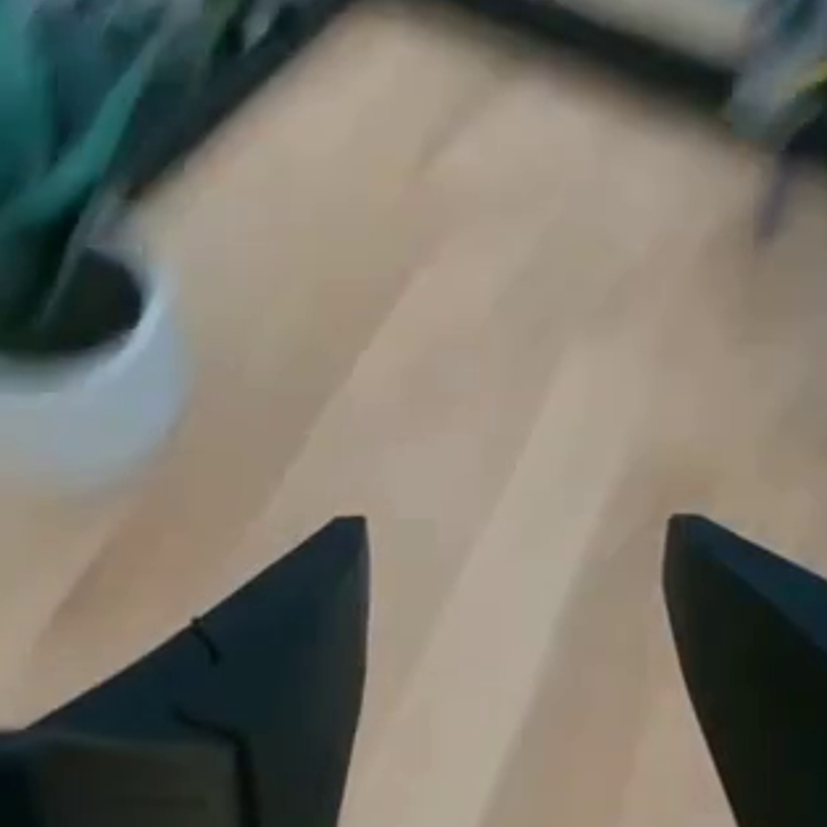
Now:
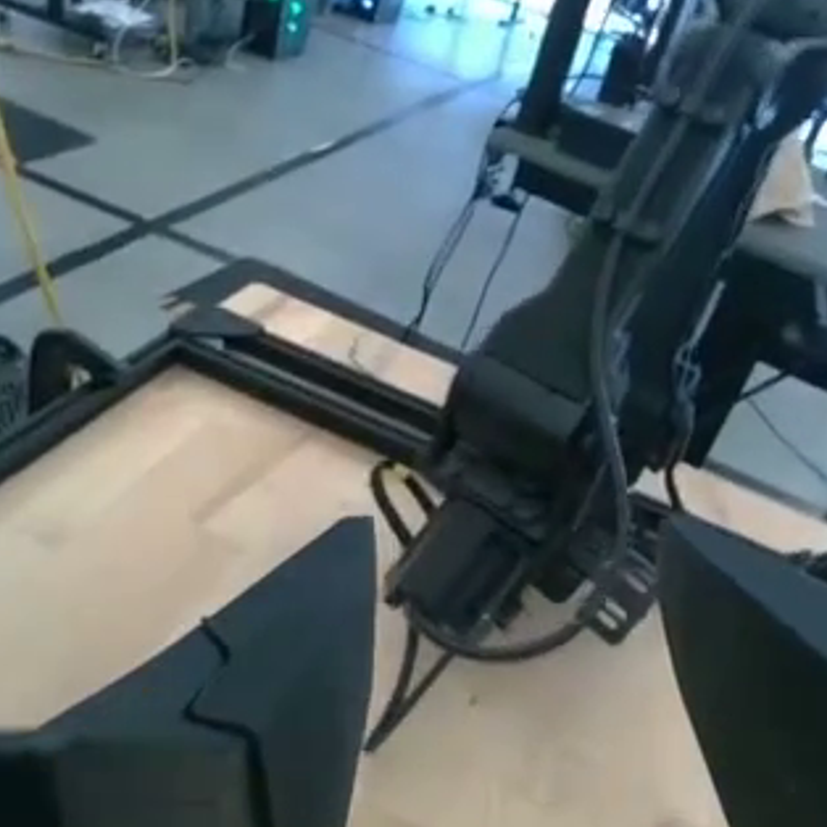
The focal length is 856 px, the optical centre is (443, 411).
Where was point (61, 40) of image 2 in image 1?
out of view
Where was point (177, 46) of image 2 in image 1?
out of view
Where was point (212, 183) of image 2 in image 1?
out of view
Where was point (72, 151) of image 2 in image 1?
out of view
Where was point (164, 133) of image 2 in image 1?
out of view
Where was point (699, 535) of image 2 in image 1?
on the gripper
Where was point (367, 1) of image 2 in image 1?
out of view
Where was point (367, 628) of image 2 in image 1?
on the gripper
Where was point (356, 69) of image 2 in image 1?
out of view
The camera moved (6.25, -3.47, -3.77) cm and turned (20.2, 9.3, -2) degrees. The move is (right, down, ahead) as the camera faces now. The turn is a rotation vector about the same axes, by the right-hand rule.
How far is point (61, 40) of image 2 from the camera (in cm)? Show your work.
In image 1: out of view, so can't triangulate
Depth ≈ 411.8 cm
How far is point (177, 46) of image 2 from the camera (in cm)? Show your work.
In image 1: out of view, so can't triangulate
Depth ≈ 431.0 cm
